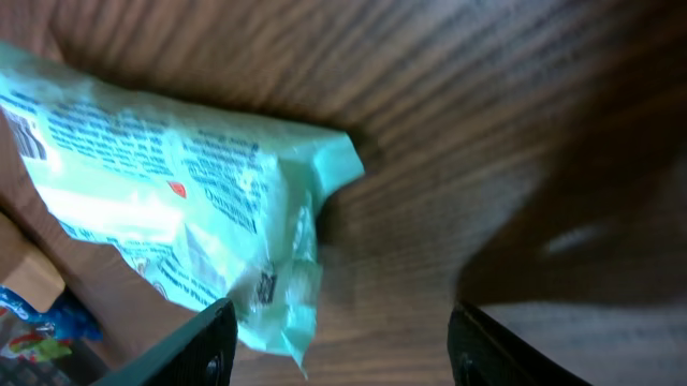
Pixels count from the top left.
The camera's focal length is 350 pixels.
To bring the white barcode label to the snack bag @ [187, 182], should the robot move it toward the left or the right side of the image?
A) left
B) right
B
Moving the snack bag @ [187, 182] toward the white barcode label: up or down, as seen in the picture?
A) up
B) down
A
